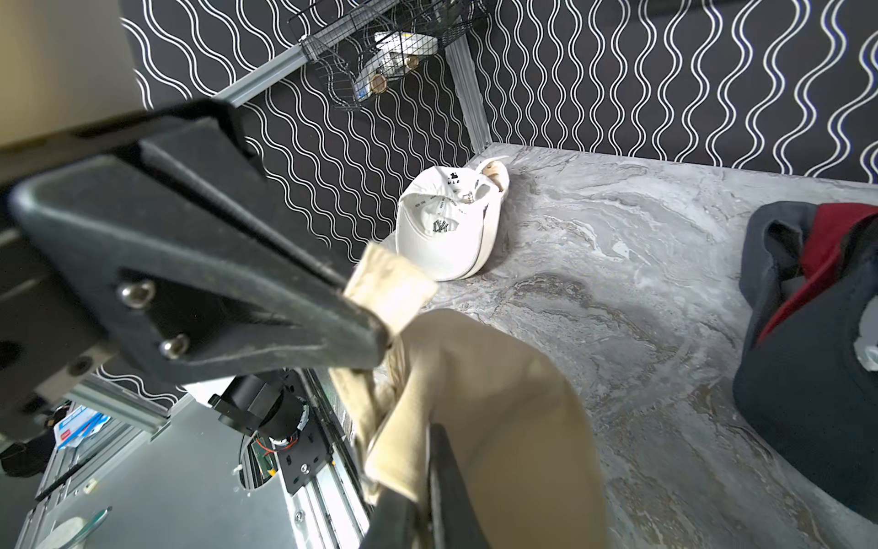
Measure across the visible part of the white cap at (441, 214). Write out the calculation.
Real size ≈ 19.8 cm
Edges: (399, 204), (496, 228)
Apparent size = √((496 - 399)² + (228 - 204)²) = 100 px
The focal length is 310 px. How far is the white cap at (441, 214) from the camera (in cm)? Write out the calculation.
Distance from the camera = focal length · real size / apparent size = 310 · 19.8 / 100 = 61.4 cm
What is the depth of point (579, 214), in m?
0.574
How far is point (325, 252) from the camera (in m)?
0.085
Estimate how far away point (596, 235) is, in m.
0.526
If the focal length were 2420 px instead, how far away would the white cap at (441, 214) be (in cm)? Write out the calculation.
Distance from the camera = focal length · real size / apparent size = 2420 · 19.8 / 100 = 479.2 cm
